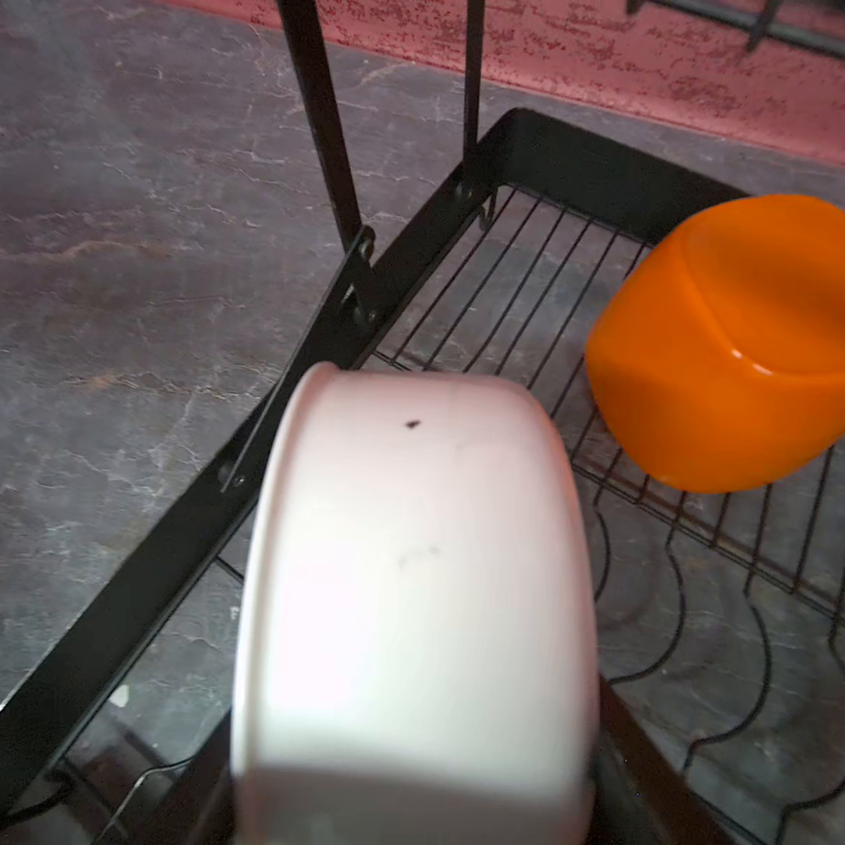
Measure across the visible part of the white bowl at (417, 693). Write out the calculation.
Actual span: about 5.1 cm
Edge pixels: (242, 604), (592, 604)
Apparent span = 592 - 242 = 350 px
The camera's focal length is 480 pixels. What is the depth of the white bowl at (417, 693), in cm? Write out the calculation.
Distance from the camera = focal length * actual span / apparent span = 480 * 5.1 / 350 = 7.0 cm
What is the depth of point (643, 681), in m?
0.21
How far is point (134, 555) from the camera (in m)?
0.18
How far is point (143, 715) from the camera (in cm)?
21.9
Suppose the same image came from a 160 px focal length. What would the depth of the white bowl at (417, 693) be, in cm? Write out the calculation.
Distance from the camera = focal length * actual span / apparent span = 160 * 5.1 / 350 = 2.3 cm
